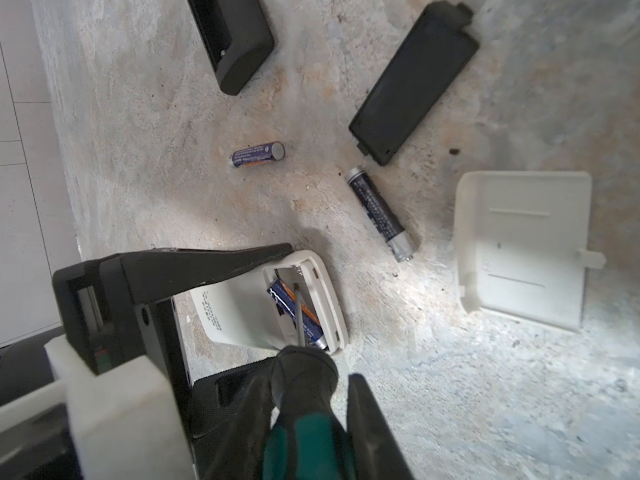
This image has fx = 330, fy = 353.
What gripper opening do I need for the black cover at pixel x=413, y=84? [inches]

The black cover at pixel x=413, y=84: about 1.0 inches.

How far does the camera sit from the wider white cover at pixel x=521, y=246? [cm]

11.3 centimeters or so.

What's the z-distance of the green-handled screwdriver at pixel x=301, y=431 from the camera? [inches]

The camera is 2.7 inches from the green-handled screwdriver at pixel x=301, y=431.

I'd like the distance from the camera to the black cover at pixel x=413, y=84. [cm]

12.6 centimeters.

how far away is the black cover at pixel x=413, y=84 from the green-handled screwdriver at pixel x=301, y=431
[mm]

About 112 millimeters apart.

